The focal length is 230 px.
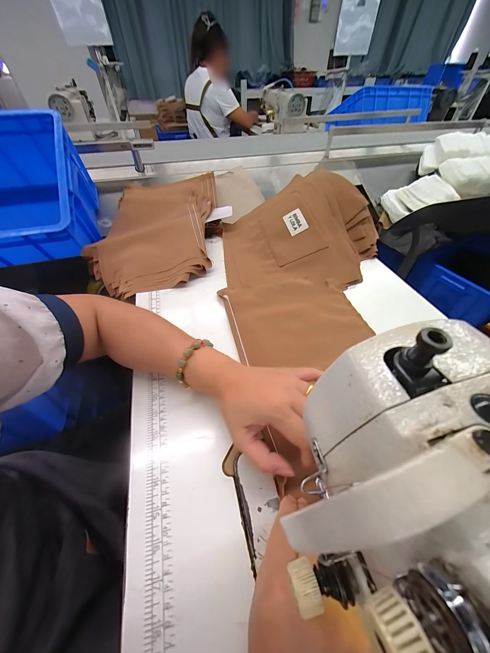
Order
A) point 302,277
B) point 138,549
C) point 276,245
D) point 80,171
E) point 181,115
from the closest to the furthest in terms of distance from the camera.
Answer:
1. point 138,549
2. point 302,277
3. point 276,245
4. point 80,171
5. point 181,115

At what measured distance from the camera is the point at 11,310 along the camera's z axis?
0.224 metres

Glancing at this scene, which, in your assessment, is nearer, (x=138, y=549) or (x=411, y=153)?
(x=138, y=549)

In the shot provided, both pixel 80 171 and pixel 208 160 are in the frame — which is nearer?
pixel 80 171

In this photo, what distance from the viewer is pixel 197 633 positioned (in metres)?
0.184

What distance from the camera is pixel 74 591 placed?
0.286m

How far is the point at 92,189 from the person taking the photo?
2.238 ft

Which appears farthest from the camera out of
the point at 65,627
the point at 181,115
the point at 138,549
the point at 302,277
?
the point at 181,115

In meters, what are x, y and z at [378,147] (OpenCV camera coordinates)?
(0.555, -0.746, 0.960)

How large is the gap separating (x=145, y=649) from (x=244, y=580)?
0.085 meters

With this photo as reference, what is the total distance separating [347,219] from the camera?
20.70 inches

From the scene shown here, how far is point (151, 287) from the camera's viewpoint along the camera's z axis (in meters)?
0.467

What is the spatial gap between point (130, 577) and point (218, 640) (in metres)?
0.087

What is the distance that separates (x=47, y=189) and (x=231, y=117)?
1429 millimetres

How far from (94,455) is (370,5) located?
221.5 cm

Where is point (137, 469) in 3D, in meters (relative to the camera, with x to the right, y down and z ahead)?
(-0.120, 0.160, 0.259)

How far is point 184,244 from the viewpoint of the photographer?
520mm

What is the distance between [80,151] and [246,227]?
58.6cm

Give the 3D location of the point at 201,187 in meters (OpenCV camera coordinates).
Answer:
(-0.138, -0.446, 0.741)

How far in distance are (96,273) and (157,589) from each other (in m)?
0.552

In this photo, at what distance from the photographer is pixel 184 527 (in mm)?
227

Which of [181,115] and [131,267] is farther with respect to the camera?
[181,115]

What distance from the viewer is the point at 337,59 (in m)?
1.417
